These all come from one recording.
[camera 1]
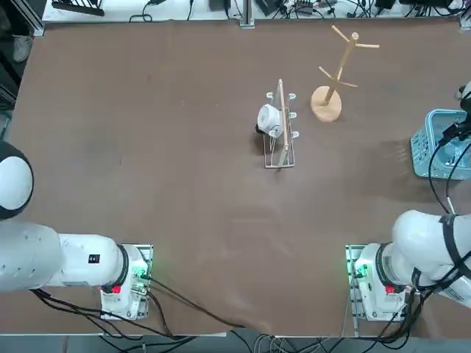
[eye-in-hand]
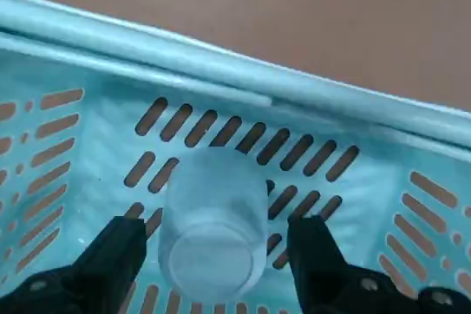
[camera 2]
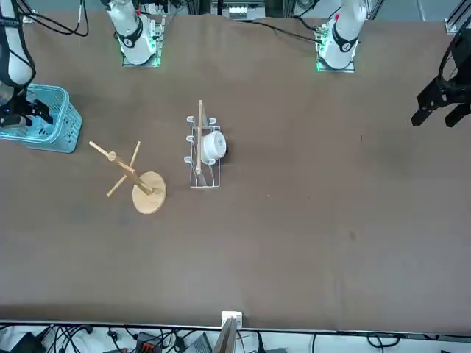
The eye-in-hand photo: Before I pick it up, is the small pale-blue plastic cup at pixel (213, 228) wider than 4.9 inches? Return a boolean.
false
